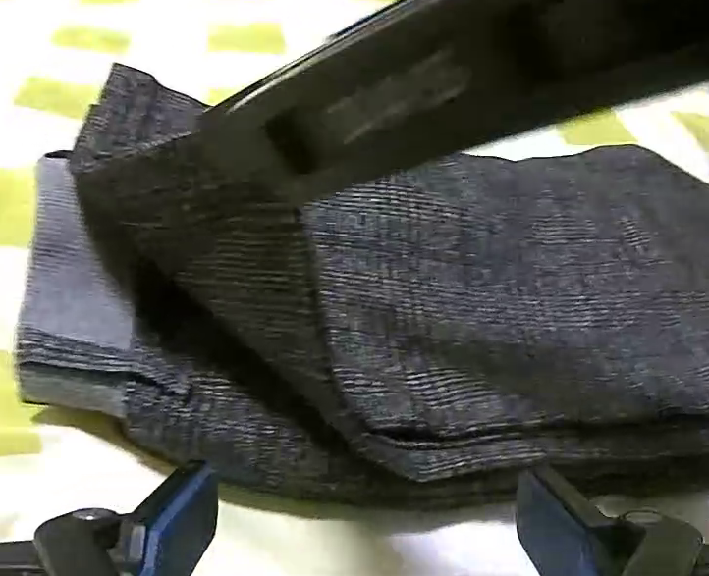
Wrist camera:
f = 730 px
**Is the separation between point (614, 290) and the camera under 460 mm?**
yes

**Compute the norm of the vector from point (696, 465) to point (6, 173). In mm, please.**
320 mm

**quick q: point (6, 173) under 200 mm from the cam?**
no

**In this picture, how far from the camera is point (10, 148)? In mm, please.**
331 mm

